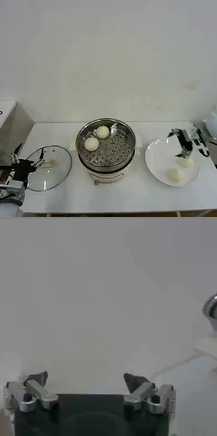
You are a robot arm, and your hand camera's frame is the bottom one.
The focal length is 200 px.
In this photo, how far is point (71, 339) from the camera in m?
0.622

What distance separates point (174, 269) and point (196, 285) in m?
0.081

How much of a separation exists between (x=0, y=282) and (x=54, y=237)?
0.221 metres

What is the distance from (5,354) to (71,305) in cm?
28.2

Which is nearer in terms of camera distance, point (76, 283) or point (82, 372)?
point (76, 283)

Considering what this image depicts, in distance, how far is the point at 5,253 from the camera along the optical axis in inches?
21.49

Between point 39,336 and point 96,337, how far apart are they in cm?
18.9

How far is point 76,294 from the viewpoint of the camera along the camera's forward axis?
592 millimetres

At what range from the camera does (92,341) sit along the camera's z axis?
2.061 ft

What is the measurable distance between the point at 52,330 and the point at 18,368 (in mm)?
186

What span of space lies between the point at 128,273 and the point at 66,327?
0.815 ft

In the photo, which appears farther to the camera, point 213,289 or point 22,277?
point 213,289

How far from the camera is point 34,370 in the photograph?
0.635m

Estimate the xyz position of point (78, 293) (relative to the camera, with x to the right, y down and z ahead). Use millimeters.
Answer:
(-94, -104, 591)

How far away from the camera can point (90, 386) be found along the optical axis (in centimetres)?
66.2

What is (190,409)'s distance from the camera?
0.483 m

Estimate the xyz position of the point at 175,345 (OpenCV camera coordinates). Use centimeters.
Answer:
(20.8, 5.9, 65.4)

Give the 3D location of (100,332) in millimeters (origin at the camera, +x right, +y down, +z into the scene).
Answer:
(-28, 16, 624)

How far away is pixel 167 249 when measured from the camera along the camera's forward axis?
58.8 cm

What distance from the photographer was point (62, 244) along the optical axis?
0.556 m

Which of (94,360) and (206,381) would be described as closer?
(206,381)
